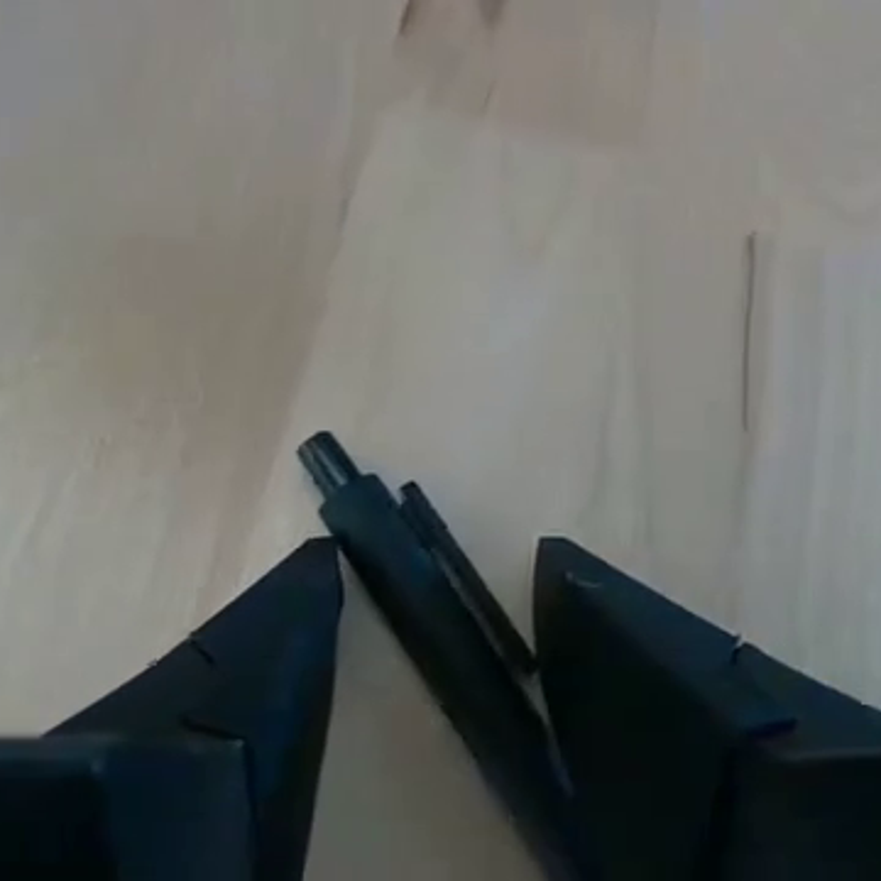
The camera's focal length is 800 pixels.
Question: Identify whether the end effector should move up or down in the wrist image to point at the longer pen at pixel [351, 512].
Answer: up

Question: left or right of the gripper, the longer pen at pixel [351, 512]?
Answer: left

